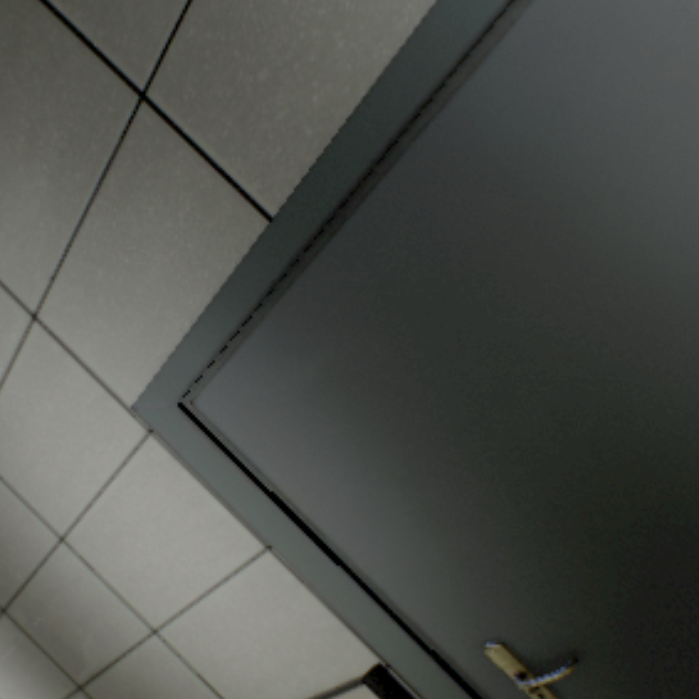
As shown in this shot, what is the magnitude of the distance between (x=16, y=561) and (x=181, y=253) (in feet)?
5.85

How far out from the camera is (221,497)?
7.30 ft

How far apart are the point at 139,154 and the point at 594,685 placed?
167 centimetres

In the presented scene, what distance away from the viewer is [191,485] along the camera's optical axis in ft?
7.53

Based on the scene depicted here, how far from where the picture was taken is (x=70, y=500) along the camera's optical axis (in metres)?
2.60

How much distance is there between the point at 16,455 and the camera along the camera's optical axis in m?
2.62

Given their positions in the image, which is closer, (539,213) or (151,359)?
(539,213)

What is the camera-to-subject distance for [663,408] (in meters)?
1.61

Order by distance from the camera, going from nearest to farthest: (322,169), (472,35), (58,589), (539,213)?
(472,35)
(539,213)
(322,169)
(58,589)

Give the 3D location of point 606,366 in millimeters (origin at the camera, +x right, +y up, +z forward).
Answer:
(465, -45, 1621)

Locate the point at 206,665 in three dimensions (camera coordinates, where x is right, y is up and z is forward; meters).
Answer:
(-0.52, -1.15, 2.71)

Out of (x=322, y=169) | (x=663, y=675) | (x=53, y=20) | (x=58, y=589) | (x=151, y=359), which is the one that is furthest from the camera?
(x=58, y=589)

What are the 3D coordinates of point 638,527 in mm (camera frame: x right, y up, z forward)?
(575, -379, 1747)

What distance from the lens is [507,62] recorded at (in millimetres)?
1453

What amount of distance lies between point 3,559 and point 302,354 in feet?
6.29

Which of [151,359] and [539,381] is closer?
[539,381]

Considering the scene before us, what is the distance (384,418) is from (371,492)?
23cm

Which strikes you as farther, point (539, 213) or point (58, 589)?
point (58, 589)

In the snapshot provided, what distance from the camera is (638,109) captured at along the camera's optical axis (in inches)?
55.7

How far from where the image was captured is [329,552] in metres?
2.16

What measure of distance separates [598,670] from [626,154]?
121 cm

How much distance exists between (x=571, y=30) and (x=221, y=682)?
7.54 ft

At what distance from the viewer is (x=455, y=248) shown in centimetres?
163
